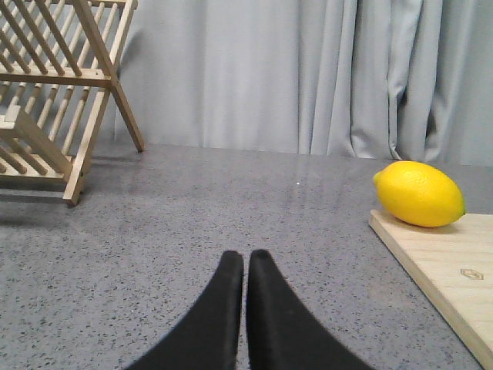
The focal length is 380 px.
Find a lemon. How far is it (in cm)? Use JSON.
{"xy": [414, 190], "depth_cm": 37.8}
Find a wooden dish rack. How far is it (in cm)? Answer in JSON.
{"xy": [62, 45], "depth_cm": 46.2}
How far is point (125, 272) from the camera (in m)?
0.32
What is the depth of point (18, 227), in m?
0.39
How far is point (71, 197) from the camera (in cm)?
43.6
